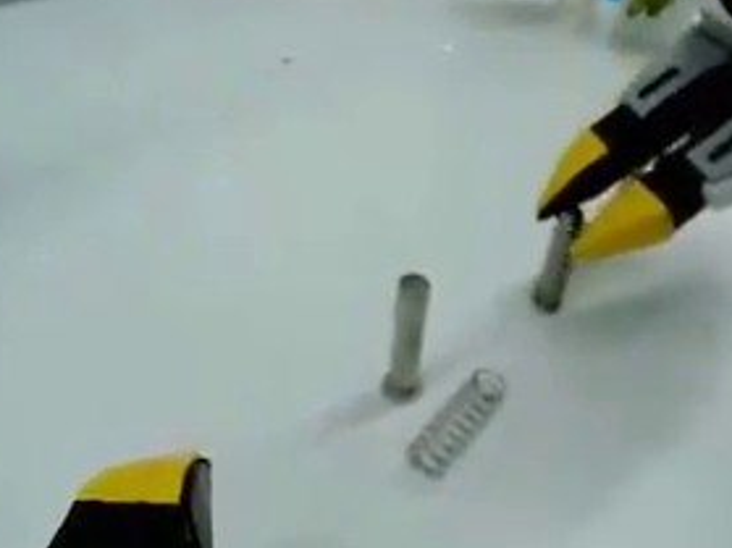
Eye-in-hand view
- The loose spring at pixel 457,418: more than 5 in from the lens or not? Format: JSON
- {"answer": true}
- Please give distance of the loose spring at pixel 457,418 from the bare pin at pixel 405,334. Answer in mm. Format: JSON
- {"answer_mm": 41}
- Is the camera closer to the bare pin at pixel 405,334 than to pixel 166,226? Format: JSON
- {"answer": true}
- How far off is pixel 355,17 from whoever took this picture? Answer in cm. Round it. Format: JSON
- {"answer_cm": 74}
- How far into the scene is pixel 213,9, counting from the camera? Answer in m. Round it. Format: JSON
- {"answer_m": 0.74}
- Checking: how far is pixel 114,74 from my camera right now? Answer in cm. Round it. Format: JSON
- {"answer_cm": 51}
